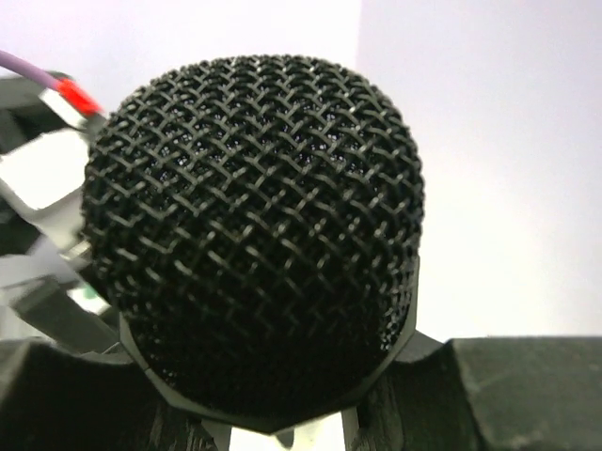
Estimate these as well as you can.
- the spot at <521, 241> camera distance: 0.59 meters
- viewer distance to the spot at <53, 146>: 0.16 meters
- camera depth of the spot at <94, 135>: 0.18 meters
- the spot at <488, 50> vs the spot at <357, 47> nearer: The spot at <488, 50>
- foreground pick, the spot at <464, 348> vs the spot at <576, 39>: The spot at <464, 348>
